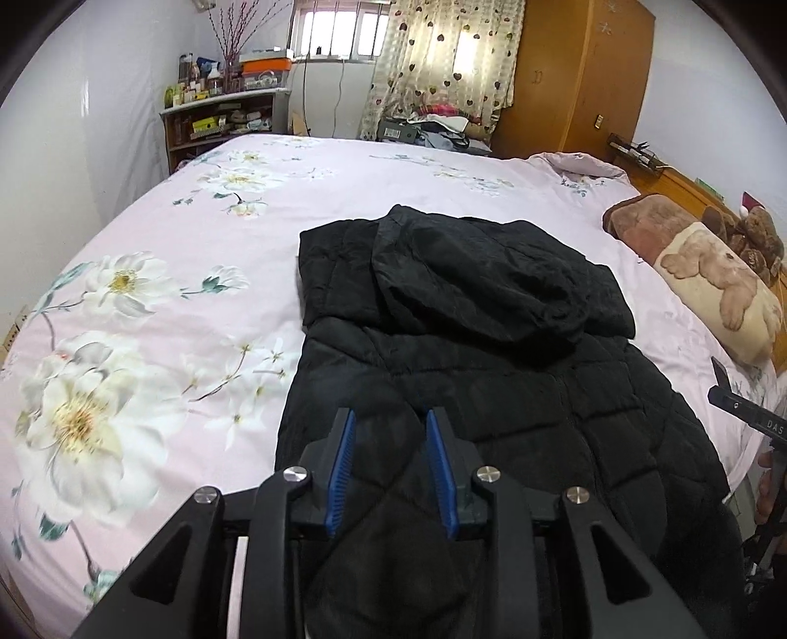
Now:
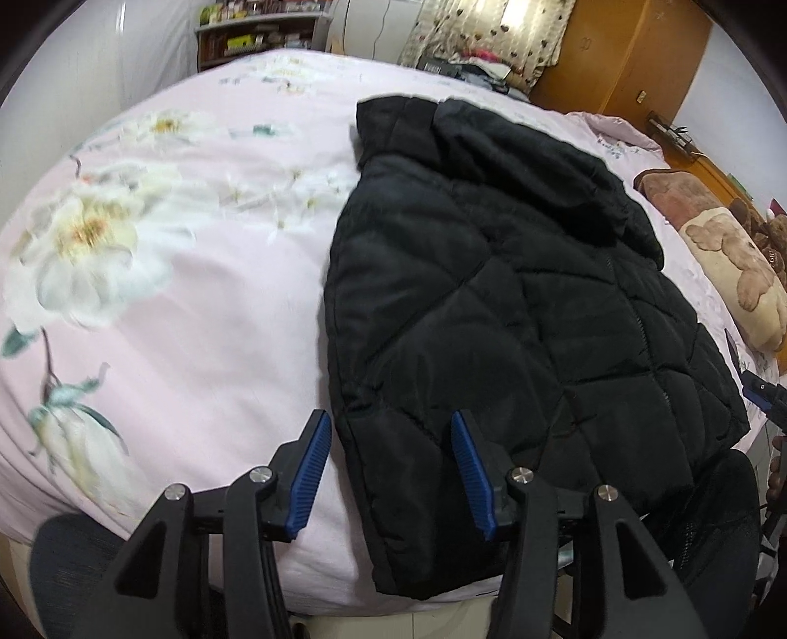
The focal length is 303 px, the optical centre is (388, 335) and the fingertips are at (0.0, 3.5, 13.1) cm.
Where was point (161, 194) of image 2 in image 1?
[130, 387]
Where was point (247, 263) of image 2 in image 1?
[211, 475]
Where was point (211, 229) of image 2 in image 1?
[178, 434]
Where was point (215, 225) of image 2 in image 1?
[181, 428]
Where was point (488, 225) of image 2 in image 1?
[422, 401]
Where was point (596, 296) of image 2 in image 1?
[540, 449]
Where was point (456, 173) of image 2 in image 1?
[395, 328]
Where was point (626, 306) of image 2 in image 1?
[574, 441]
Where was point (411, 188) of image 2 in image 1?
[344, 382]
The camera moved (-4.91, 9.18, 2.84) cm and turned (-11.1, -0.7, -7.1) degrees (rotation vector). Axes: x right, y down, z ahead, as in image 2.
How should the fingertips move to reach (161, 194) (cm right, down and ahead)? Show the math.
Same point in image 1: (130, 387)
Lens distortion: too large to triangulate
Depth by eye ≈ 17.0 cm
Right of the camera ≈ -18.1 cm
Down from the camera ≈ -11.2 cm
From the fingertips = (right, down, depth) - fingertips = (-18.1, -11.2, 17.0) - (0.0, 3.5, 13.1) = (-18.1, -14.7, 3.9) cm
Between the fingers? no
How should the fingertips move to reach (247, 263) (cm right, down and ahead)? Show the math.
Same point in image 1: (211, 475)
Lens distortion: too large to triangulate
Depth by eye ≈ 15.7 cm
Right of the camera ≈ -8.2 cm
Down from the camera ≈ -4.1 cm
From the fingertips = (right, down, depth) - fingertips = (-8.2, -4.1, 15.7) - (0.0, 3.5, 13.1) = (-8.2, -7.6, 2.6) cm
Between the fingers? no
